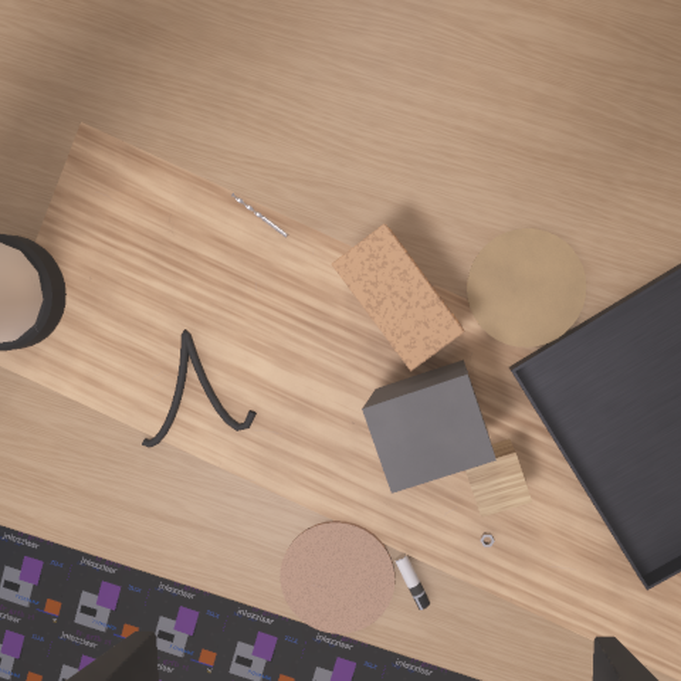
Do we move right or left to line up with the spot at pixel column 673, row 108? Easy: right.
Nearest to the fingers out of the drill bit and the cube at column 500, row 481? The answer is the cube.
what's the forward distance to the block at column 427, row 427 from the fingertips along the gripper's axis
In inches, please. Approximately 11 in.
If you want to line up with the coaster at column 338, row 576, is it a left or a right move? I'd say left.
Report the depth value at the coaster at column 338, row 576. In inches, please. The depth is 19 in.
Would the gripper still be short of the box at column 397, row 297 after advancing 6 in in the direction it points? Yes
In the gripper's own coordinates, how far up or down is the box at column 397, row 297 from its approach axis? In inches, please. Offset is 2 in up.
